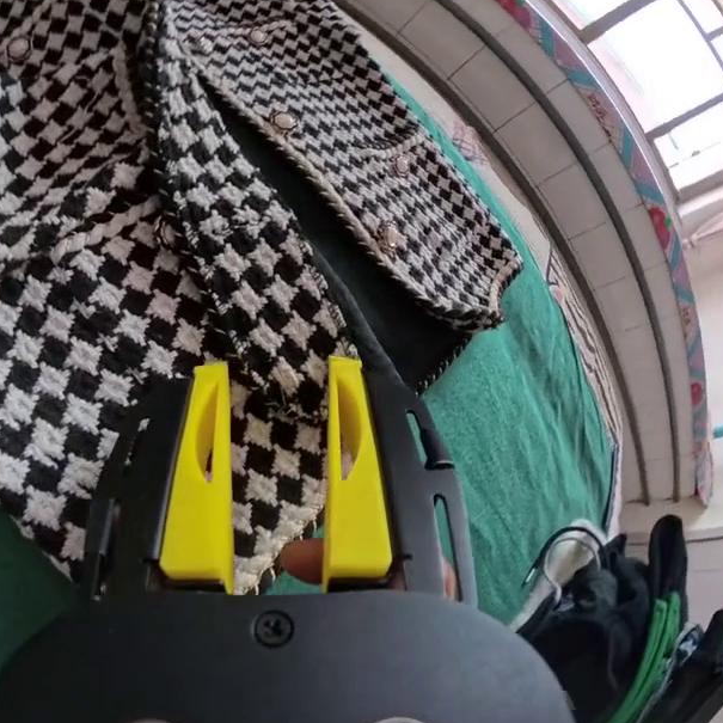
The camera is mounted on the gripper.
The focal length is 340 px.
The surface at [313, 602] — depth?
Close to 4.7 cm.
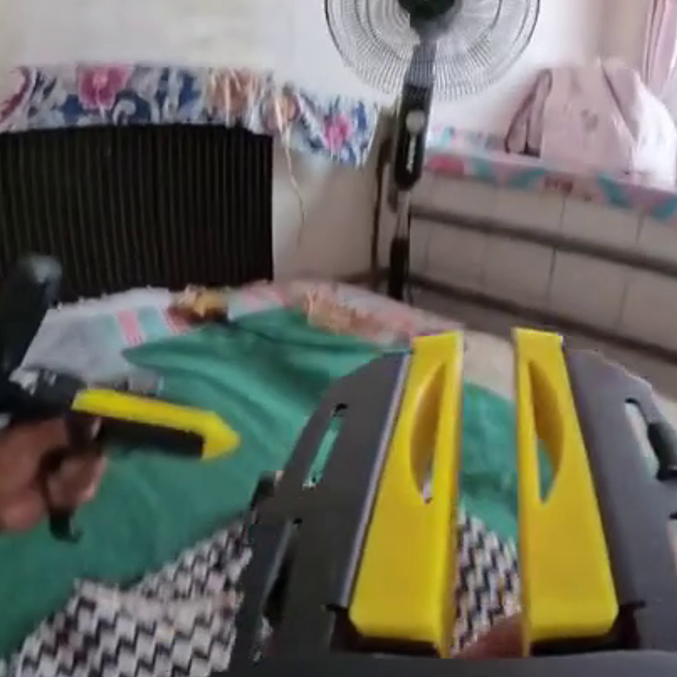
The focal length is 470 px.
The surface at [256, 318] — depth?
Close to 109.3 cm.
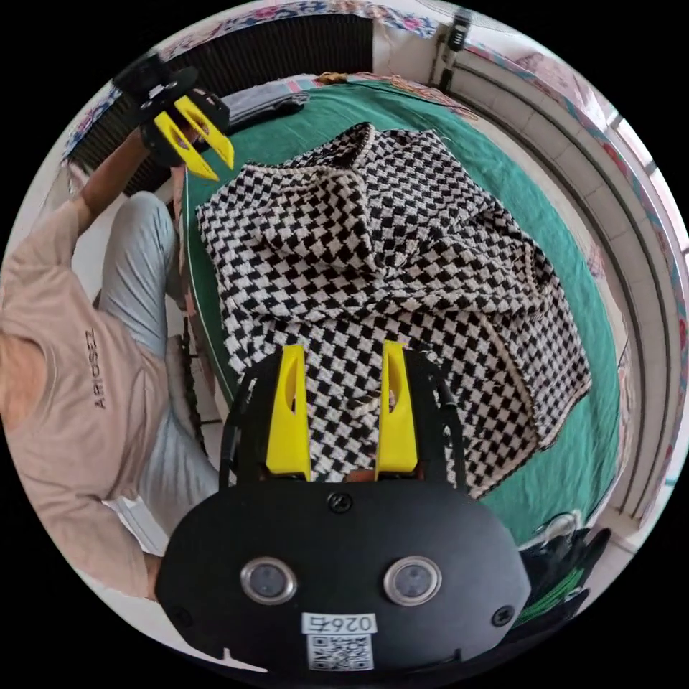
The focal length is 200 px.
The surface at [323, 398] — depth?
Close to 25.2 cm.
